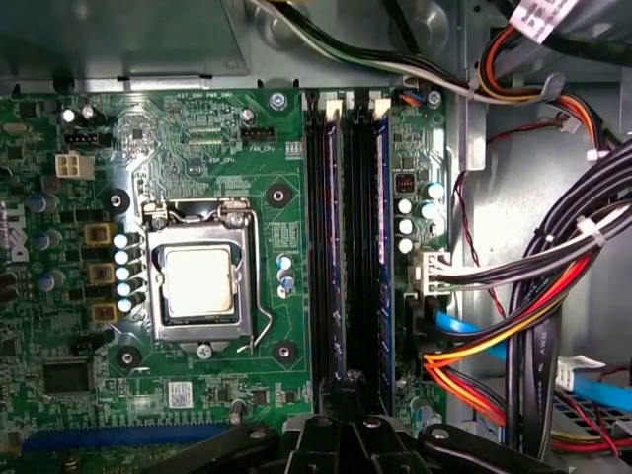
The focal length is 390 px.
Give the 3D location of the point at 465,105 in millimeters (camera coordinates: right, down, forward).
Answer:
(73, -67, 189)

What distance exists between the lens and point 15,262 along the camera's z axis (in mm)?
181

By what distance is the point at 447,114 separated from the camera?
190mm

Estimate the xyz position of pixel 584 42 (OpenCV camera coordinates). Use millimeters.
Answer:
(83, -61, 119)

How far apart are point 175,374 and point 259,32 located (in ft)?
0.559

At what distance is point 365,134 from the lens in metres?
0.173

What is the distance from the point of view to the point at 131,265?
181 mm

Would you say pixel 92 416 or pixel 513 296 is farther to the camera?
pixel 92 416

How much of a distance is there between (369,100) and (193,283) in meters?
0.114

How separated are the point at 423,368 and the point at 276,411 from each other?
75mm

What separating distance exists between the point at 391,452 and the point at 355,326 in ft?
0.314

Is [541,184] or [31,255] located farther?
[541,184]

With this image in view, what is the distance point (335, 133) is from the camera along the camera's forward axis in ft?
0.556

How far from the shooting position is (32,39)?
0.465ft

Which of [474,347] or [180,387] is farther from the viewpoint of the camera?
[180,387]

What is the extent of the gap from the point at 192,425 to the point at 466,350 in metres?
0.134

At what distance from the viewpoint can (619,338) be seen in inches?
8.56

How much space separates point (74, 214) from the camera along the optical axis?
0.180 m

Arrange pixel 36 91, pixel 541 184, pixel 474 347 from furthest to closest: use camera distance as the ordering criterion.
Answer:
pixel 541 184, pixel 36 91, pixel 474 347

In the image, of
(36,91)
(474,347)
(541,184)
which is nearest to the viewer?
(474,347)

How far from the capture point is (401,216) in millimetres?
180

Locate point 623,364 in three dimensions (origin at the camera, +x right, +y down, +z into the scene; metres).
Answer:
(0.174, 0.069, 0.218)

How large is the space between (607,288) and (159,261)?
0.238m
